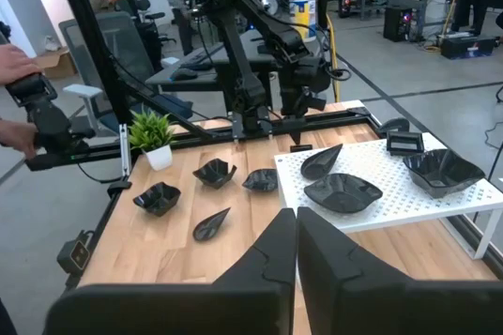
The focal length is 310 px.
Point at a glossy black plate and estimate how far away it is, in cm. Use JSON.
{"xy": [342, 192], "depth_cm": 44.4}
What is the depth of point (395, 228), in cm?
58.8
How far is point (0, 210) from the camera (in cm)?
212.2
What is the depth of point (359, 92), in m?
3.25
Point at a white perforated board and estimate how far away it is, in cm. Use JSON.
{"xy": [404, 206], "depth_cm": 44.6}
